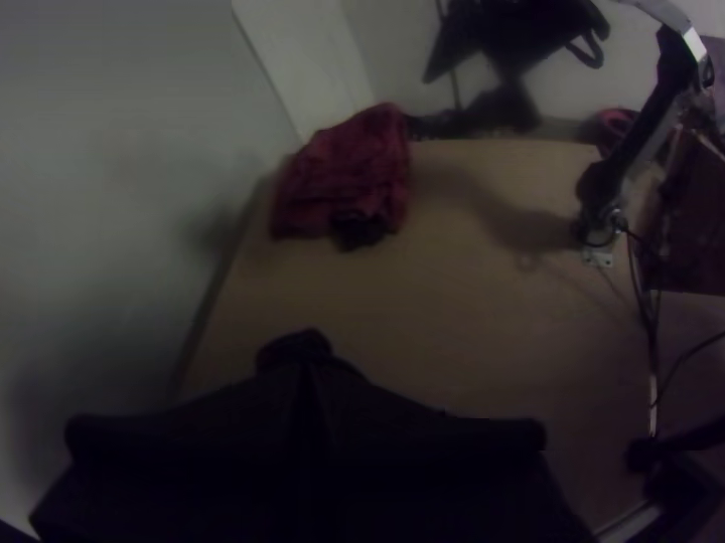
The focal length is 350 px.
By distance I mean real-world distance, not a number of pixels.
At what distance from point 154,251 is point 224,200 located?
0.253m

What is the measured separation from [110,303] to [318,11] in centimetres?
147.8

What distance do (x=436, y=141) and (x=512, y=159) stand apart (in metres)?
0.173

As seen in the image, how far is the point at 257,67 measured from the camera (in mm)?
887

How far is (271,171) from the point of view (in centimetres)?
99.9

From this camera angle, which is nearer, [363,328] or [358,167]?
[363,328]

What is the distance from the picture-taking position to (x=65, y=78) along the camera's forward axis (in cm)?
35.4

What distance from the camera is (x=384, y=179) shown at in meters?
0.591

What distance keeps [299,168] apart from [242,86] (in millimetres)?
407

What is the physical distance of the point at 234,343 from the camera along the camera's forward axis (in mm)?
561

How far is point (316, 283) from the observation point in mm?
590

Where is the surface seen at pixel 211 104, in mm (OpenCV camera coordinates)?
(-355, -420, 727)

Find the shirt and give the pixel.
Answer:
(292,347)

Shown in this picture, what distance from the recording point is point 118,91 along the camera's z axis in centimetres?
46.8

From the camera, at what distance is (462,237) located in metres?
0.567

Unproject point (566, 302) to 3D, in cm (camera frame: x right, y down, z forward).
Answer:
(31.0, 4.3, 45.8)

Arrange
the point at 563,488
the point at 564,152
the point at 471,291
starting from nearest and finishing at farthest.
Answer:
the point at 563,488
the point at 471,291
the point at 564,152

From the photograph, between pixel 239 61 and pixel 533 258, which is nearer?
pixel 533 258
